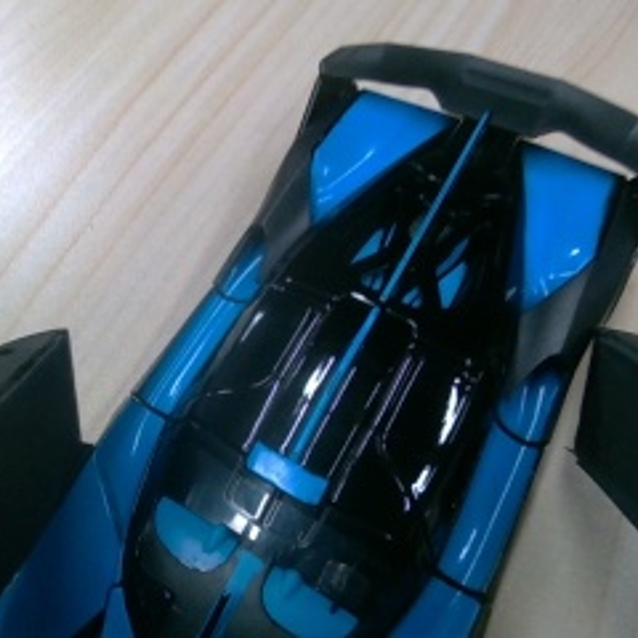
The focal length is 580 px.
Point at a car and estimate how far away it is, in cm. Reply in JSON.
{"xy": [299, 495], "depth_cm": 8.0}
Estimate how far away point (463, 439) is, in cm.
8.9
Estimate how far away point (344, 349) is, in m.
0.093
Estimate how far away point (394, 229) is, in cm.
10.3
